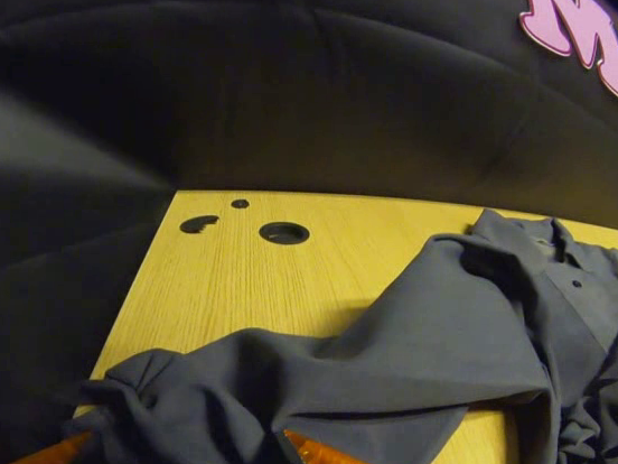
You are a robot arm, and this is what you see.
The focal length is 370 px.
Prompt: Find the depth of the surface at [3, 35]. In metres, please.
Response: 0.238 m

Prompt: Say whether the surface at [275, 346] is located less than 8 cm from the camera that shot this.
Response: nope

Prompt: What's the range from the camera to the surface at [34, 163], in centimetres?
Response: 32.5 cm

